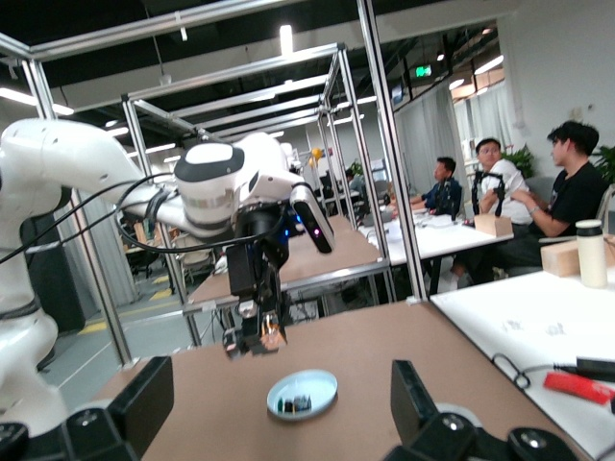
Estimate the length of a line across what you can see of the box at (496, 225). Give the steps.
Actual size ≈ 22.2 cm
Opposite edges: (475, 225), (511, 225)
Size in the image = 511 − 475 = 36 px
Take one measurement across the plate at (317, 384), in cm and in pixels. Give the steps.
Actual size ≈ 18.0 cm
Opposite edges: (267, 405), (336, 385)
Size in the image = √((336 − 267)² + (405 − 385)²) = 72 px
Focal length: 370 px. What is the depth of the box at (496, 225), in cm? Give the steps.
Distance = focal length × actual size ÷ size in the image = 370 × 22.2 ÷ 36 = 228.2 cm
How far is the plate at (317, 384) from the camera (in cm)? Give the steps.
Distance = focal length × actual size ÷ size in the image = 370 × 18.0 ÷ 72 = 92.5 cm
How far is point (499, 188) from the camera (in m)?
2.103
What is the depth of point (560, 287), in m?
1.247
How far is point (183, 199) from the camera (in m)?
0.516
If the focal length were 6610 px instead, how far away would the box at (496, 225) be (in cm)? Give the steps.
Distance = focal length × actual size ÷ size in the image = 6610 × 22.2 ÷ 36 = 4076.2 cm
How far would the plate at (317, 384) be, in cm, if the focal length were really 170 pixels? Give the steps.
Distance = focal length × actual size ÷ size in the image = 170 × 18.0 ÷ 72 = 42.5 cm
